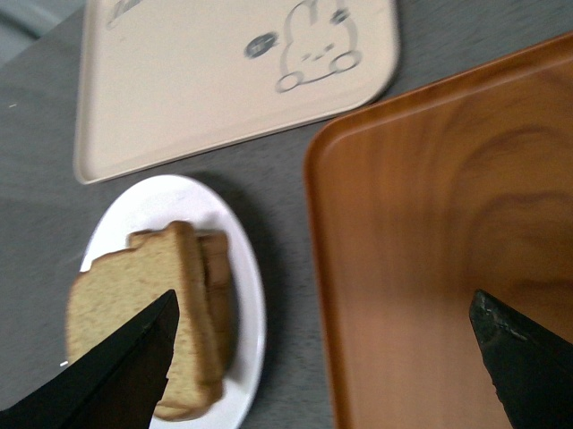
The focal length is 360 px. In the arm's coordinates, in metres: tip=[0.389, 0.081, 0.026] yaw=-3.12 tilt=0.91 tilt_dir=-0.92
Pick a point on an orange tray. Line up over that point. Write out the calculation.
Orange tray: at (440, 185)
Spot straight below the gripper: (435, 291)
Gap right in the image ≈ 0.006 m
Gap up in the image ≈ 0.060 m
Image right, in the arm's axes = (cos(yaw), sin(yaw)) = (cos(-3.12), sin(-3.12)) = (-1.000, -0.022)
Image up, in the arm's axes = (-sin(yaw), cos(yaw)) = (0.022, -1.000)
Move = gap right * image right + gap up * image up = 0.006 * (-1.000, -0.022) + 0.060 * (0.022, -1.000) = (-0.005, -0.060) m
Goal = tip + move = (0.389, 0.081) + (-0.005, -0.060) = (0.384, 0.021) m
Distance to move = sqrt((-0.005)^2 + (-0.060)^2) = 0.060 m
Lined up before moving (within 0.02 m)? 0.060 >= 0.02, so no
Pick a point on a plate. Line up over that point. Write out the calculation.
Plate: at (159, 200)
Spot straight below the gripper: (435, 291)
Gap right in the image ≈ -0.207 m
Gap up in the image ≈ 0.067 m
Image right, in the arm's axes = (cos(yaw), sin(yaw)) = (cos(-3.12), sin(-3.12)) = (-1.000, -0.022)
Image up, in the arm's axes = (-sin(yaw), cos(yaw)) = (0.022, -1.000)
Move = gap right * image right + gap up * image up = -0.207 * (-1.000, -0.022) + 0.067 * (0.022, -1.000) = (0.208, -0.062) m
Goal = tip + move = (0.389, 0.081) + (0.208, -0.062) = (0.597, 0.019) m
Distance to move = sqrt(0.208^2 + (-0.062)^2) = 0.217 m
Lined up before moving (within 0.02 m)? 0.217 >= 0.02, so no
